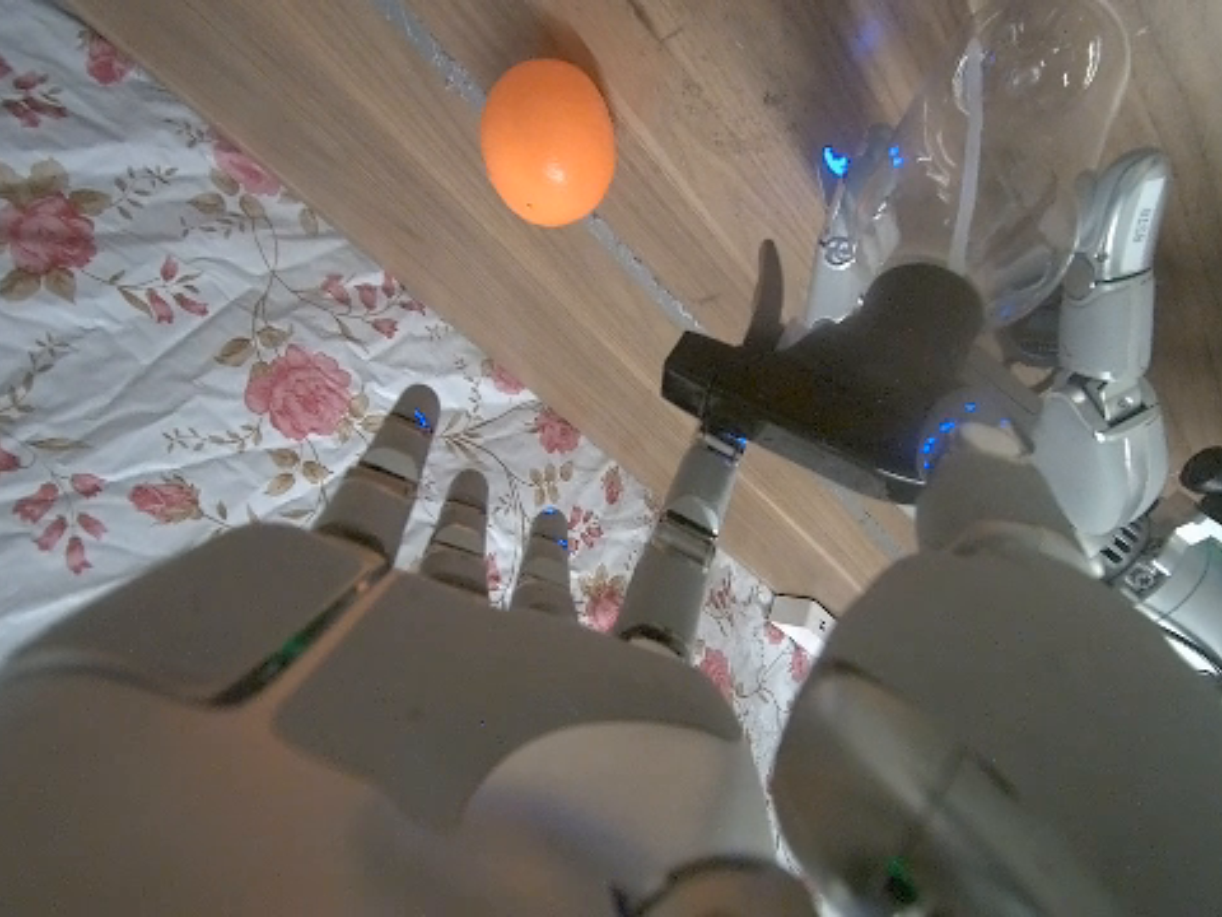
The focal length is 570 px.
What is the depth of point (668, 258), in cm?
39.9
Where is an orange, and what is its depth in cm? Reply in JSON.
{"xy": [548, 141], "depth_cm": 28.4}
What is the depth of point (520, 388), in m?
0.643
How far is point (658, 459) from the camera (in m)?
0.667
